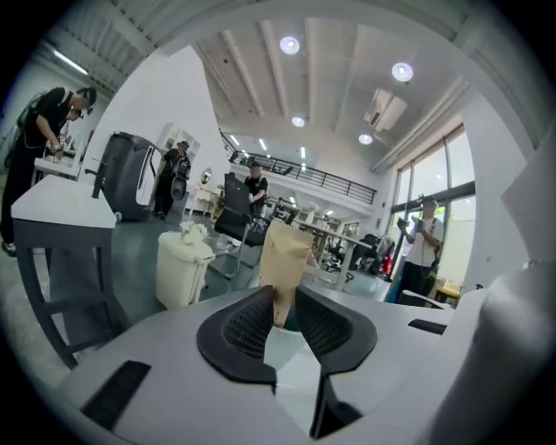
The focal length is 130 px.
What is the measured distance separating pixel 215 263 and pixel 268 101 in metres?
6.828

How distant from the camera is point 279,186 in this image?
229.84 inches

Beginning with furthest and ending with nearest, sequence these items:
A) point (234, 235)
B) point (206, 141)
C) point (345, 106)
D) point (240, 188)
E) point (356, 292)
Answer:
point (345, 106) → point (206, 141) → point (356, 292) → point (240, 188) → point (234, 235)

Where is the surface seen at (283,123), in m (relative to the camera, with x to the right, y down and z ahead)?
(0.137, -4.777, 5.482)

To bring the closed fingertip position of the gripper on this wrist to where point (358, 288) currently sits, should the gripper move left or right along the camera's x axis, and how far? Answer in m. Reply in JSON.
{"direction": "right", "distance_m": 1.495}

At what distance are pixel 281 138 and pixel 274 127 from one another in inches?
28.86

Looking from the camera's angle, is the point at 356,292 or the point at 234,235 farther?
the point at 356,292

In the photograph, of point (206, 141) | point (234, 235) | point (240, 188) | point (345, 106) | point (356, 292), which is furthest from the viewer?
point (345, 106)

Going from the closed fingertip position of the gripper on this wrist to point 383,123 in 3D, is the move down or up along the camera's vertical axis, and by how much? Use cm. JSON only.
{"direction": "up", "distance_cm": 332.6}

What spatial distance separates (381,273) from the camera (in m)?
3.227

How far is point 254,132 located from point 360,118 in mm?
4796

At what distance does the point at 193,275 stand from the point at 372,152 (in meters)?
7.394

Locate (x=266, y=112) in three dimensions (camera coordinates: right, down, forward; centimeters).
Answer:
(-72.4, -550.1, 542.2)

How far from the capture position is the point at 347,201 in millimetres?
5231

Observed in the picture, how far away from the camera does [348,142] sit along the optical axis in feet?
16.958

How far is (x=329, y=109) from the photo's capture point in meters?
4.198

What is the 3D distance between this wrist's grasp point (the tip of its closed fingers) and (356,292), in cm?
259.1

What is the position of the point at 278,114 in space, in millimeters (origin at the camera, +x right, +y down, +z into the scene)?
(-115, -5290, 5353)

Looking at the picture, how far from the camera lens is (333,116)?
4461 mm

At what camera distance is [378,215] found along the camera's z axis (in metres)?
4.663

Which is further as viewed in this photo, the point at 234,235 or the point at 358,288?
the point at 358,288

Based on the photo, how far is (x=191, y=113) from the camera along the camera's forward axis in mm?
2221

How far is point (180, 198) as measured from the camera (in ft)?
6.329

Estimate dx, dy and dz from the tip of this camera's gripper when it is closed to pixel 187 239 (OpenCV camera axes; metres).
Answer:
(-0.479, 0.031, 0.470)

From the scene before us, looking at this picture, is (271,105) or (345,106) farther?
(271,105)

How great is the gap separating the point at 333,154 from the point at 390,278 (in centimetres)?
538.4

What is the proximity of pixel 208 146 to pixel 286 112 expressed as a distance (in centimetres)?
410.4
